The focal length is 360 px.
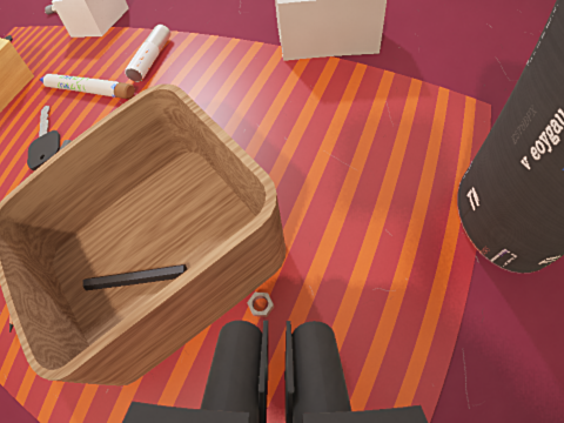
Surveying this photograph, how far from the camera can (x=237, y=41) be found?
0.236 meters

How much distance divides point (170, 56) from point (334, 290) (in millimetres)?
197

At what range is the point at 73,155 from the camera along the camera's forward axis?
0.139m

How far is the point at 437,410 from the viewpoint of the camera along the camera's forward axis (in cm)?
12.5

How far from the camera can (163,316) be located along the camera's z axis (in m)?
0.111

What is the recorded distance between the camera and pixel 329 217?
16.9 cm

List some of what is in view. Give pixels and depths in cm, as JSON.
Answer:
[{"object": "block", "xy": [329, 27], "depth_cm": 20.0}, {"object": "nut", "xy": [256, 297], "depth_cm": 15.1}, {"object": "key", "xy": [44, 143], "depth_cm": 20.4}, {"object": "battery", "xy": [147, 53], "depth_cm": 22.1}, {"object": "bin", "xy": [128, 225], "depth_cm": 17.1}]

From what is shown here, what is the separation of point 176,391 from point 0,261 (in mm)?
93

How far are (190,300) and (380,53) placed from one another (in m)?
0.199

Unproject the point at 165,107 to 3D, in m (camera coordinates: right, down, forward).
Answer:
(-0.054, -0.048, 0.156)

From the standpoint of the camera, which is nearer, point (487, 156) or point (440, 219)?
point (487, 156)

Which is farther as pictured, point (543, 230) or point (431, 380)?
point (431, 380)

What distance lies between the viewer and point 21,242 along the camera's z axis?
5.52 inches

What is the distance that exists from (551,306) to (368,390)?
0.334 ft

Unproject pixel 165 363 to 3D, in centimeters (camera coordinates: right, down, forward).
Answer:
(-5.1, 6.7, 14.2)

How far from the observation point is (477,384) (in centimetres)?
12.8

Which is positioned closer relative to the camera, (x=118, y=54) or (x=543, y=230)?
(x=543, y=230)

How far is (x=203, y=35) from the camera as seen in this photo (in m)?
0.243
